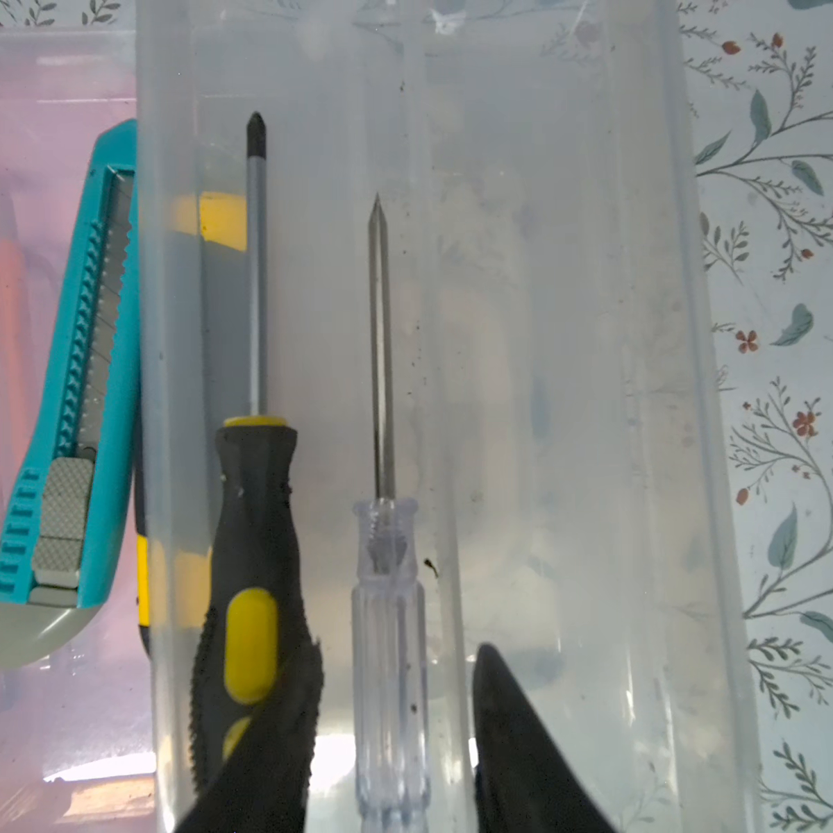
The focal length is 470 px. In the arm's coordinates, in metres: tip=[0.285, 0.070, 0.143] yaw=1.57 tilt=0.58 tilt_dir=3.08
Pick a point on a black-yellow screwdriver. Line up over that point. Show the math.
Black-yellow screwdriver: at (256, 629)
Spot straight below the gripper: (391, 673)
Gap right in the image ≈ -0.027 m
Gap up in the image ≈ 0.009 m
Image right, in the arm's axes = (cos(yaw), sin(yaw)) = (cos(1.57), sin(1.57)) = (0.001, 1.000)
Image up, in the arm's axes = (-sin(yaw), cos(yaw)) = (-1.000, 0.001)
Move = gap right * image right + gap up * image up = -0.027 * (0.001, 1.000) + 0.009 * (-1.000, 0.001) = (-0.009, -0.027) m
Target = tip + move = (0.285, 0.070) + (-0.009, -0.027) = (0.276, 0.043) m
Distance to move = sqrt((-0.009)^2 + (-0.027)^2) = 0.028 m
Lined up before moving (within 0.02 m)? 0.028 >= 0.02, so no
